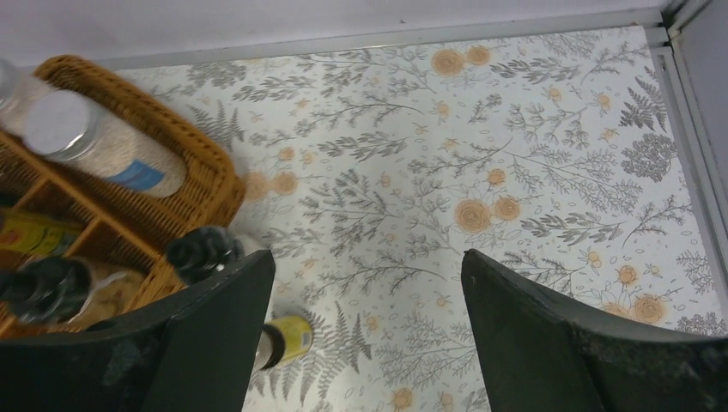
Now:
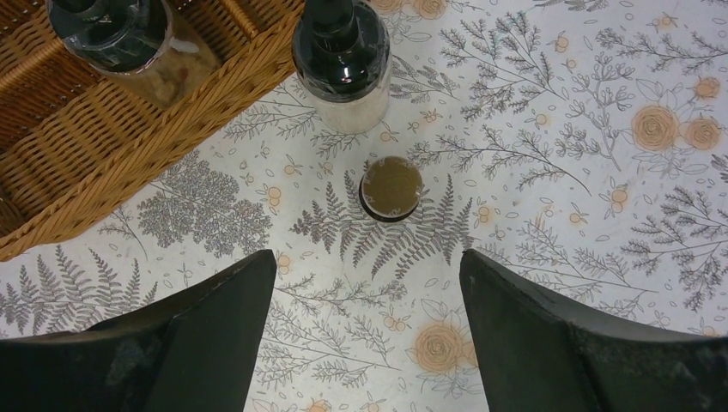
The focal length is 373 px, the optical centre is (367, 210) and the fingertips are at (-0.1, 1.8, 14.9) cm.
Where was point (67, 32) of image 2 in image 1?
[22, 311]
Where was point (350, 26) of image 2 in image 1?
[200, 251]
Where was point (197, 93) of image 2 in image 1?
[132, 301]
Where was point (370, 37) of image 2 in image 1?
[222, 244]
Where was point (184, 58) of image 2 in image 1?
[117, 284]
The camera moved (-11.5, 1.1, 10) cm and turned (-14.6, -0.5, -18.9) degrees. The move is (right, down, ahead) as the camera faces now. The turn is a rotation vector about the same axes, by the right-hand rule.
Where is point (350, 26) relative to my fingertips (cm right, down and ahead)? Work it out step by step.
In image 1: (200, 251)
Lens distortion: small
With the camera's turn undone = (200, 251) rotated by (14.6, 0.5, 18.9) degrees = (211, 100)
Disparity in x = 211 - 350 = -139 px
Pixels from centre = 211 - 367 = -156 px
Depth = (focal length × move right - pixels from centre × move ahead) / disparity = (373 × (-11.5) - (-156) × 10) / (-139) = (-4289.5 - (-1560)) / (-139) = -2729.5 / (-139) = 19.6 cm
Right of the camera = (x - centre x) × depth / focal length = (350 - 367) × 19.6 / 373 = -0.9 cm
Down from the camera = (y - centre y) × depth / focal length = (26 - 210) × 19.6 / 373 = -9.7 cm
From the fingertips = (right, down, depth) - fingertips = (-0.9, -9.7, 19.6) - (-0.1, 1.8, 14.9) = (-0.8, -11.5, 4.7) cm
Between the fingers? no
